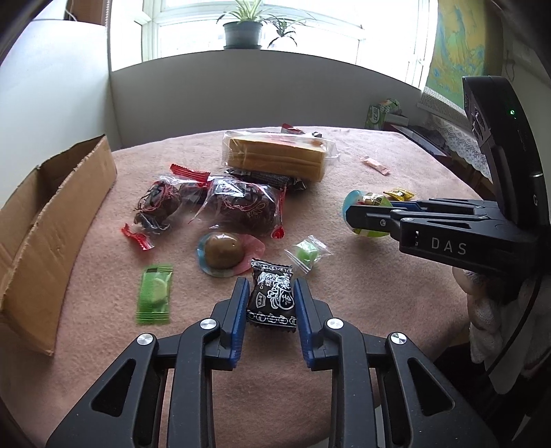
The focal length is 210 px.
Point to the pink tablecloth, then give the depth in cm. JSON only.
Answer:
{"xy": [379, 310], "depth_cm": 12.7}

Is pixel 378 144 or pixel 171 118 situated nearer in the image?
pixel 378 144

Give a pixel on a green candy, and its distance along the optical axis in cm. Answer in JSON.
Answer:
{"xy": [155, 293], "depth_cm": 12.2}

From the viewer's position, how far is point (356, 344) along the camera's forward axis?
0.215 ft

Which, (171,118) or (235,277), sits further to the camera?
(171,118)

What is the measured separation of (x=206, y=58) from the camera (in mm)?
538

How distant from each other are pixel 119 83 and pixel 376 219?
874 mm

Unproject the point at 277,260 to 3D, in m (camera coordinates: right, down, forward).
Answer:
(0.004, 0.023, 0.155)

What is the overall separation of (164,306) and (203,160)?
0.208 m

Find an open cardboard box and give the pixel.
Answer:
[45, 207]

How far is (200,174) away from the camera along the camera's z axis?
177mm

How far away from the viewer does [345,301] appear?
0.435ft

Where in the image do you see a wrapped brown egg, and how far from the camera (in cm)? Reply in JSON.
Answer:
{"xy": [222, 250], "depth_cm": 14.2}

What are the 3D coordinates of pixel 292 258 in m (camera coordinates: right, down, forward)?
(0.016, 0.023, 0.157)

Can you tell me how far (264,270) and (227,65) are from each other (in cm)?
77.2

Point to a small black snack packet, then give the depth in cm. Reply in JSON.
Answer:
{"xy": [273, 295], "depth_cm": 11.3}

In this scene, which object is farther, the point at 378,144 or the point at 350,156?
the point at 378,144

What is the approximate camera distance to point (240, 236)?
0.161 meters

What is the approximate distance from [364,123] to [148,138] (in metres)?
0.988

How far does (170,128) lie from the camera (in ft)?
2.214

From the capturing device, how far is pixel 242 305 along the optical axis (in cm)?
9.4

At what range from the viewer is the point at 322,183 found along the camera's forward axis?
0.797ft
